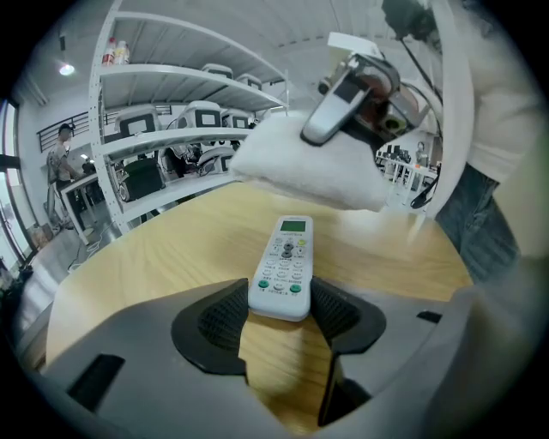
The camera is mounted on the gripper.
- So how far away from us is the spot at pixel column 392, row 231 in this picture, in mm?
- approximately 173 mm
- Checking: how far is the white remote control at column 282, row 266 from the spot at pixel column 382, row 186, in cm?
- approximately 11.4 cm
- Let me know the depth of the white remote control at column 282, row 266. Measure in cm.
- approximately 10.2 cm
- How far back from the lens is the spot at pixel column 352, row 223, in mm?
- approximately 198 mm
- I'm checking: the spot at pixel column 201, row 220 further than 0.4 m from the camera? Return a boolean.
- false
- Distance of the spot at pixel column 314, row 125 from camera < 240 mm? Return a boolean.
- true
